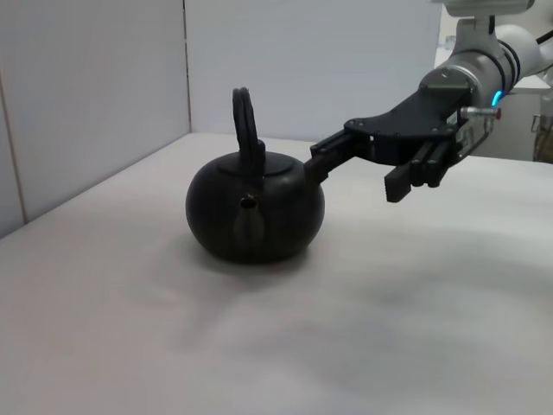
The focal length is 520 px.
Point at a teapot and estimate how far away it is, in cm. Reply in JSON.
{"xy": [256, 207], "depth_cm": 40.3}
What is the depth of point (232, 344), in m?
0.384
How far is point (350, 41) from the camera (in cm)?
80.2
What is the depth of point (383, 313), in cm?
42.2
